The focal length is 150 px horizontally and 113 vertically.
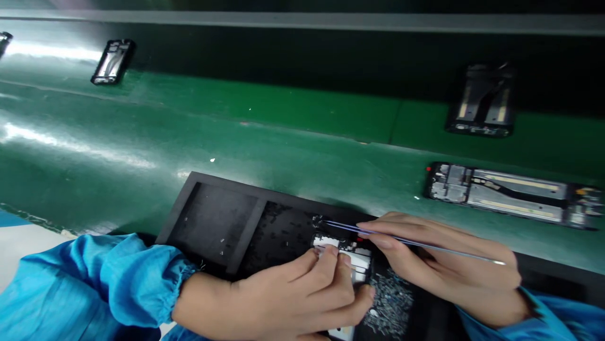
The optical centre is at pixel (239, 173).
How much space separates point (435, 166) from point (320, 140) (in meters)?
0.168

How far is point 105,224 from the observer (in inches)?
11.61

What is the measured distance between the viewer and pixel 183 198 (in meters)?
0.242

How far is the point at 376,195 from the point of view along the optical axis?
0.754 ft

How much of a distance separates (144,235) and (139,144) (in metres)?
0.234

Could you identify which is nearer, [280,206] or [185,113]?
[280,206]

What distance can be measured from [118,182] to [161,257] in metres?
0.221

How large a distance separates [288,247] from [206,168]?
0.703 ft

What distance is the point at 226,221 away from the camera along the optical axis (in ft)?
0.801

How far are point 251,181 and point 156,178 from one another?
18.8 centimetres

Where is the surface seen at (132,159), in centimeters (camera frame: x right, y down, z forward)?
(-22.1, -3.9, 31.1)

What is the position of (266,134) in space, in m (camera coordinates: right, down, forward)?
(0.048, -0.092, 0.273)

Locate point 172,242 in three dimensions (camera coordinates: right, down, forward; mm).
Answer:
(-113, 153, 252)

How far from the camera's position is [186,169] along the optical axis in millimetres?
285

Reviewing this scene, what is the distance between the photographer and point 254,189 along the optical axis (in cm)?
23.3

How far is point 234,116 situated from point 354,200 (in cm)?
28.3

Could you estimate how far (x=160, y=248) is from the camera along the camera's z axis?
0.697 feet

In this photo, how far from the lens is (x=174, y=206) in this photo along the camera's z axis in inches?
9.53

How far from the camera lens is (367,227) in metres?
0.152

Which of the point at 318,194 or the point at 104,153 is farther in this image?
the point at 104,153
